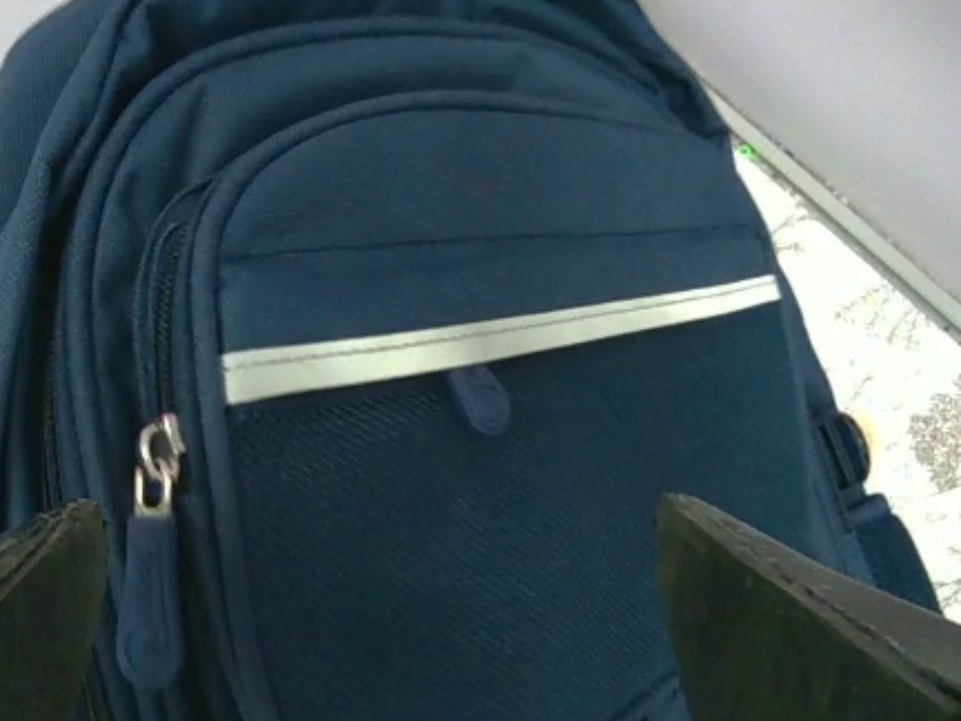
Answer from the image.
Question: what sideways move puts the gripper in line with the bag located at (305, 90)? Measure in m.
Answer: Left: 0.016 m

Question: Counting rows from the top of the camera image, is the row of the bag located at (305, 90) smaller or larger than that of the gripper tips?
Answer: Smaller

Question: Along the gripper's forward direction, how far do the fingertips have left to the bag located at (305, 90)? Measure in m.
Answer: 0.108 m

